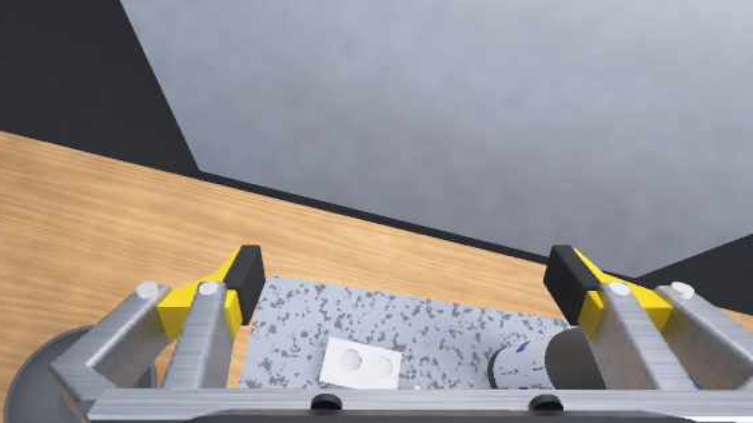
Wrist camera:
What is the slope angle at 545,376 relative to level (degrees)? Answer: 90
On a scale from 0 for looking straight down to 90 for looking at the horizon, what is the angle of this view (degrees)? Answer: 28
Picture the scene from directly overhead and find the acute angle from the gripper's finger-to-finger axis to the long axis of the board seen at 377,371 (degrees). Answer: 11
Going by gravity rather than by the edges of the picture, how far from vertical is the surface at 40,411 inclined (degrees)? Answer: 50
